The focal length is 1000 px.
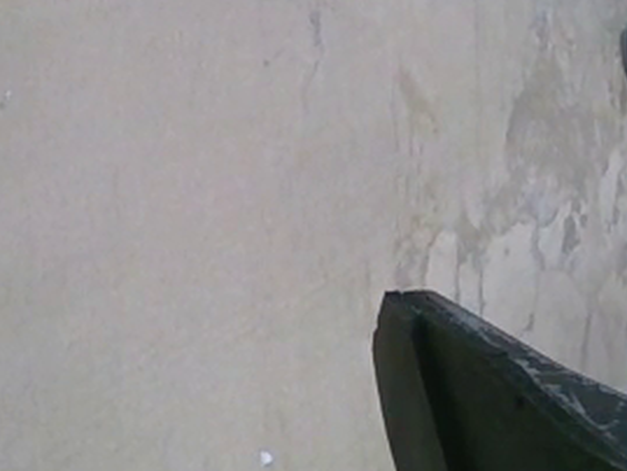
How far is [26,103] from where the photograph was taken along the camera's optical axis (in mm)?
282

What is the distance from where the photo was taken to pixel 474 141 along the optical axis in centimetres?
47.6

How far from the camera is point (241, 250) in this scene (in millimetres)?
349

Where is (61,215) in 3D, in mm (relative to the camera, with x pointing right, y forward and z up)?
(-75, 290, 6)

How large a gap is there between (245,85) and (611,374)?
0.974 feet

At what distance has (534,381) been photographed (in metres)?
0.111

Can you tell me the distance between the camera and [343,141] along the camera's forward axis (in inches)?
15.75

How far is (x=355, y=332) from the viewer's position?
39.5 cm

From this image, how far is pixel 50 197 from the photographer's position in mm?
286

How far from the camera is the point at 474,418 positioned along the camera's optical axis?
4.88 inches

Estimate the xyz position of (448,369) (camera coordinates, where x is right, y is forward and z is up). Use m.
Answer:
(0.016, 0.133, -0.017)

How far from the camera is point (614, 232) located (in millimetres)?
580

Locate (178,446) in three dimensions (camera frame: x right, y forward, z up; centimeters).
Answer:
(-4.4, 32.0, -6.6)

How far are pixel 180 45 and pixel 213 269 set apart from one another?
0.250 feet

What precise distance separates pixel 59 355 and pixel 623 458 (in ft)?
0.719
